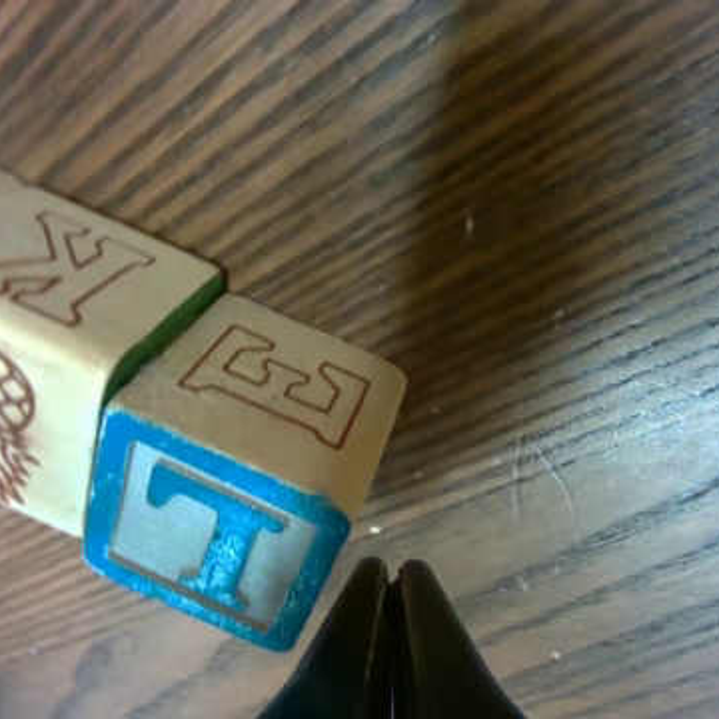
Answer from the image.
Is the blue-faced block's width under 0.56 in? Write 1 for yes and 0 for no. 0
